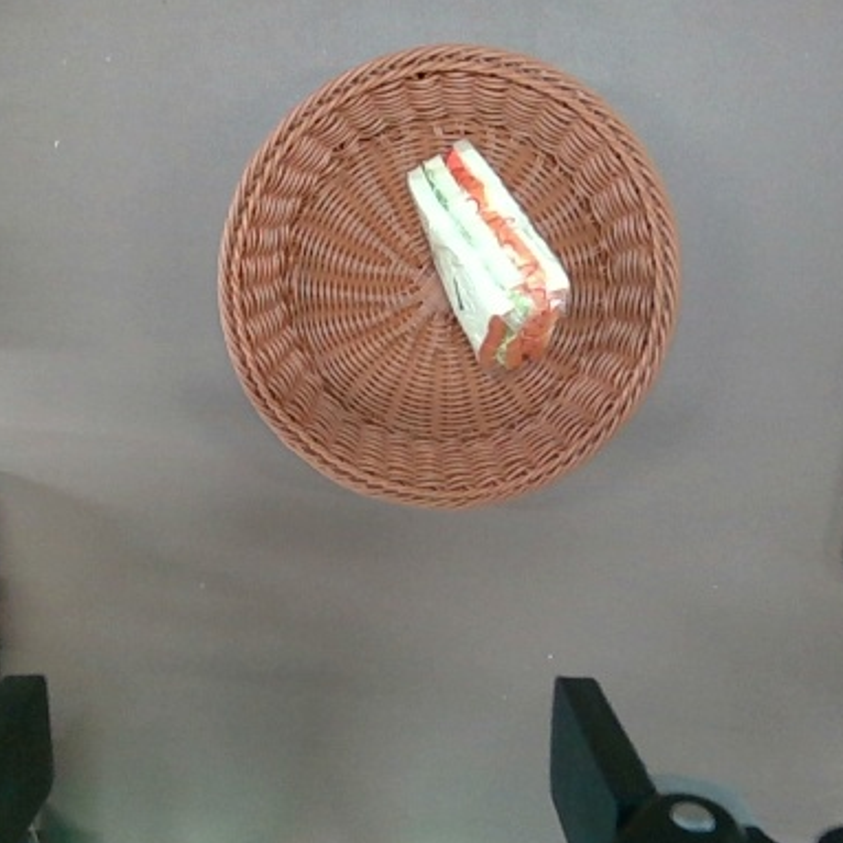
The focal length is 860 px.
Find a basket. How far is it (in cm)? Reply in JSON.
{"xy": [322, 351], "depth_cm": 60.9}
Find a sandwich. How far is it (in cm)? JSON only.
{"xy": [491, 285], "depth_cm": 48.5}
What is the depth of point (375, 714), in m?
0.677
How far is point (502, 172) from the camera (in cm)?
56.9
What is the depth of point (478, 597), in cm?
64.8
